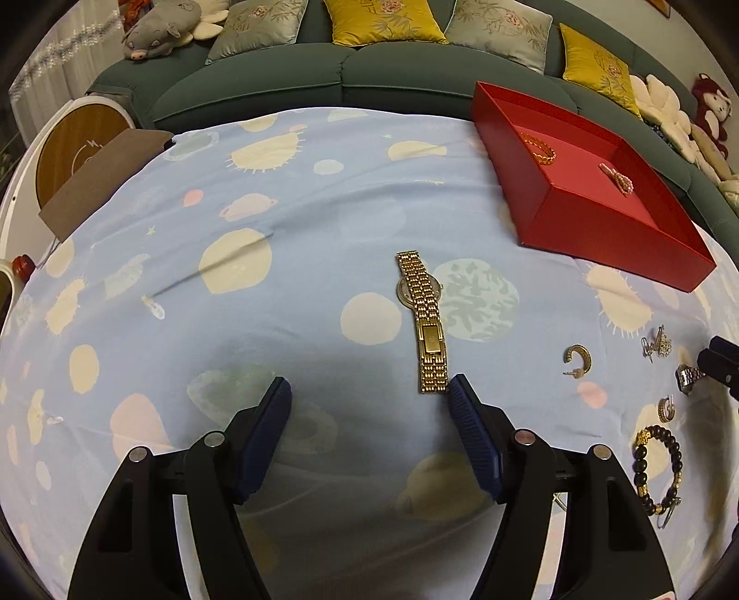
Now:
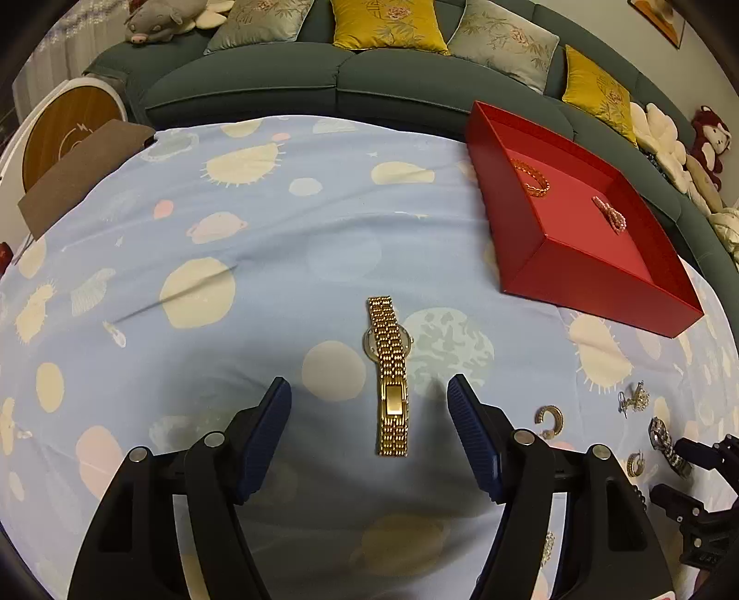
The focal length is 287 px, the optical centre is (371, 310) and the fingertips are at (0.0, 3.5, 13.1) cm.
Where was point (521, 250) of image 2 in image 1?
[532, 205]
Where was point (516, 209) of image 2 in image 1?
[525, 172]
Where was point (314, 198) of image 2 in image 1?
[337, 175]
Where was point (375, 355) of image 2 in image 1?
[409, 301]
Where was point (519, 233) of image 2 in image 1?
[530, 189]
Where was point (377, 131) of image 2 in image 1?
[388, 116]
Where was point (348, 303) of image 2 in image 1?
[380, 258]
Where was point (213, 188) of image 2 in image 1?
[240, 175]
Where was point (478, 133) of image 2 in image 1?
[483, 111]
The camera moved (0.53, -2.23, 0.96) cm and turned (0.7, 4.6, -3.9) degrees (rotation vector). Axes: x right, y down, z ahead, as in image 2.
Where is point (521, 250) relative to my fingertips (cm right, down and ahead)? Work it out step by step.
In image 1: (532, 205)
Lens distortion: too large to triangulate
Depth by eye: about 13.9 cm
Right of the camera: about 8.2 cm
Down from the camera: about -3.2 cm
From the fingertips = (right, down, depth) - fingertips = (8.2, -3.2, 13.9) - (0.0, 3.5, 13.1) = (8.2, -6.7, 0.8) cm
Between the fingers? no
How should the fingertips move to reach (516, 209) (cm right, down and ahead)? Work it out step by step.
In image 1: (525, 172)
Lens distortion: too large to triangulate
Depth by eye: about 14.8 cm
Right of the camera: about 8.7 cm
Down from the camera: about -6.0 cm
From the fingertips = (right, down, depth) - fingertips = (8.7, -6.0, 14.8) - (0.0, 3.5, 13.1) = (8.7, -9.5, 1.7) cm
Between the fingers? no
